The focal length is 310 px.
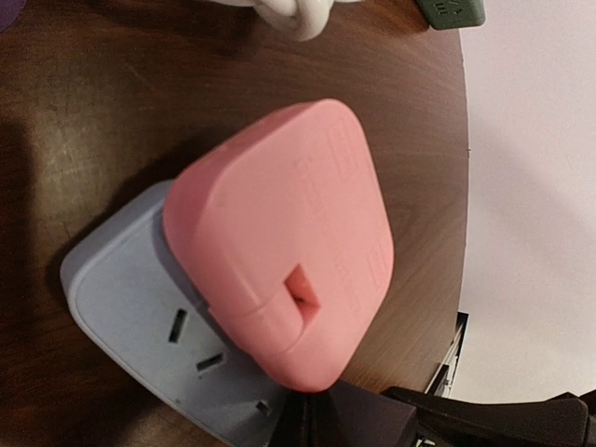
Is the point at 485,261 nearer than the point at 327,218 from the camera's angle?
No

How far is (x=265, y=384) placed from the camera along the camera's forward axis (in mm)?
82

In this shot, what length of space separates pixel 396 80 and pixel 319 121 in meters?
0.16

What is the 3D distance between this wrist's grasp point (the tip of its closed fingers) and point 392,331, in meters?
0.16

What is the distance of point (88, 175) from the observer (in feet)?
0.21

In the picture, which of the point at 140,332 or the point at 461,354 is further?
the point at 461,354

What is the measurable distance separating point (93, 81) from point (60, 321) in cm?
6.2

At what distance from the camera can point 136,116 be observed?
73 millimetres

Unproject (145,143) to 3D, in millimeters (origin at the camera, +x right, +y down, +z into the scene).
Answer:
(-44, -24, 77)

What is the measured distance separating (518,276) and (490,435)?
473 mm

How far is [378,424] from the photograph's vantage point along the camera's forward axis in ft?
0.28

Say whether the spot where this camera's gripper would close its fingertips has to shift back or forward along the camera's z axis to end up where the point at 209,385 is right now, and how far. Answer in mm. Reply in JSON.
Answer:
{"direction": "back", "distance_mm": 25}

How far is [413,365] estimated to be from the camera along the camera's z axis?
0.30 m

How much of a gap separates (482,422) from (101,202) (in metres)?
0.13

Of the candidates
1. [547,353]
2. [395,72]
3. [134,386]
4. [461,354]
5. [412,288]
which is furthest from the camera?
[461,354]

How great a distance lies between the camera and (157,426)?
0.09 metres

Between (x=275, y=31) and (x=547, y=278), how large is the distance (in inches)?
21.39

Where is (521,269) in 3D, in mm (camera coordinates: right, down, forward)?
(361, 63, 440)

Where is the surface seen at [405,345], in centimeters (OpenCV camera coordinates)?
(9.2, 10.4, 26.7)

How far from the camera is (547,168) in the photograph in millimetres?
366

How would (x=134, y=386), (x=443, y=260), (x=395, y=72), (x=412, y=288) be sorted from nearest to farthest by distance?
(x=134, y=386), (x=395, y=72), (x=412, y=288), (x=443, y=260)

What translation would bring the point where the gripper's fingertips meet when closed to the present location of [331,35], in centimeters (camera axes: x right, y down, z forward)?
(1.1, -14.9, 3.9)

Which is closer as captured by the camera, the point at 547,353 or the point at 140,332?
the point at 140,332

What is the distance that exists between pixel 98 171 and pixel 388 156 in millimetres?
166

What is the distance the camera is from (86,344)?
0.07 metres

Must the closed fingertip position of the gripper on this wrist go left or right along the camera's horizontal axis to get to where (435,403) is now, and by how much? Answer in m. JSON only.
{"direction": "right", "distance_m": 0.043}

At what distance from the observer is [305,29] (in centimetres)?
7.5
